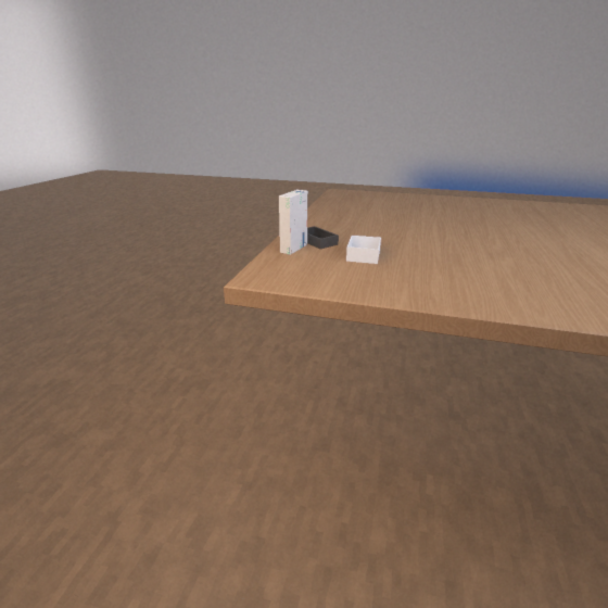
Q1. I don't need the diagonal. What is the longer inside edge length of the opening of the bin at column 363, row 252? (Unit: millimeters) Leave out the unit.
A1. 60

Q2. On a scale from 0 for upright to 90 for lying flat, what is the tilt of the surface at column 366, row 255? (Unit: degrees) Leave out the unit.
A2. 0

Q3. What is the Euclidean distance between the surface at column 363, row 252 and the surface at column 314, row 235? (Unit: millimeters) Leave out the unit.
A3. 154

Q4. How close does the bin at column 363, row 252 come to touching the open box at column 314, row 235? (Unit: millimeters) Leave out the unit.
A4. 29

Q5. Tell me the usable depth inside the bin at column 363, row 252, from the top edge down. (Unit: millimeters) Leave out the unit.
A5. 23

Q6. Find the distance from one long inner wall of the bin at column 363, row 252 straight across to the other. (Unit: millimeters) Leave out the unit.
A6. 48

